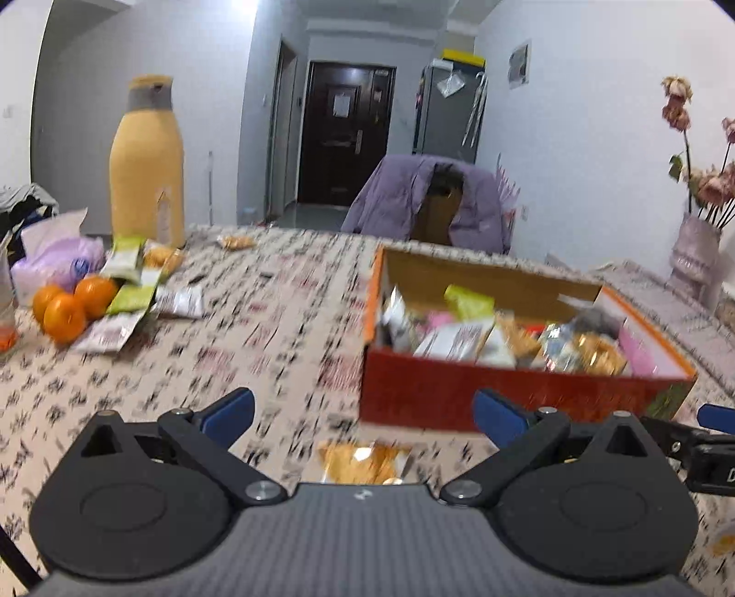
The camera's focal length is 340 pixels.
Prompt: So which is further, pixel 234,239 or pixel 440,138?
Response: Pixel 440,138 is deeper.

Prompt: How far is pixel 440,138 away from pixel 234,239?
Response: 2.72 metres

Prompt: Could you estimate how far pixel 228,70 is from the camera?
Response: That's 2.05 metres.

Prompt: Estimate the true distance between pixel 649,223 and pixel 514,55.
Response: ~1.83 metres

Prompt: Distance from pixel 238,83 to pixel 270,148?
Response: ~1.16 metres

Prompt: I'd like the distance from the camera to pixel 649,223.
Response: It's about 0.82 metres away.

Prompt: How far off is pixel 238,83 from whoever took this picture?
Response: 2.12 metres, roughly.

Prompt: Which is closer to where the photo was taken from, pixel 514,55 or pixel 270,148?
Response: Pretty sure it's pixel 514,55.

